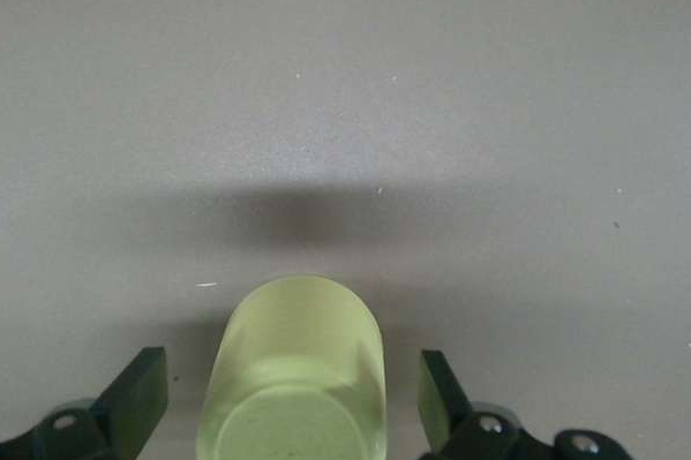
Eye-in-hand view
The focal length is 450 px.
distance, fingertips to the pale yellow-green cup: 3.7 centimetres
